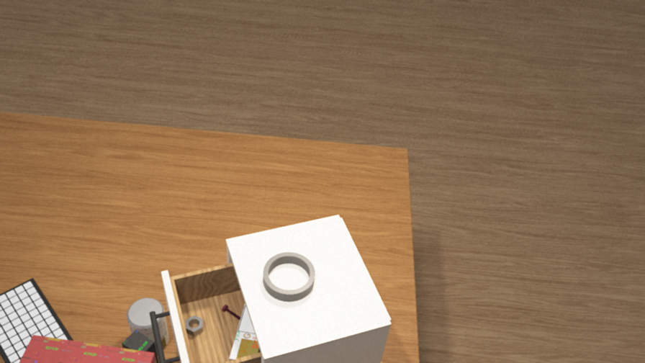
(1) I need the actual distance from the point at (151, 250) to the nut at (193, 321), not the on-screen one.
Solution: 0.36 metres
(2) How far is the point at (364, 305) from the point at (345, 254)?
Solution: 0.12 metres
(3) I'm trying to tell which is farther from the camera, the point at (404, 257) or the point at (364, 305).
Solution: the point at (404, 257)
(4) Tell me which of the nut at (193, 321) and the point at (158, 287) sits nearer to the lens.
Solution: the nut at (193, 321)
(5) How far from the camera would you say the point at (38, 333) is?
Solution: 1.39 metres
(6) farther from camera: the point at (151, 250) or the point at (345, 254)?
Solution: the point at (151, 250)
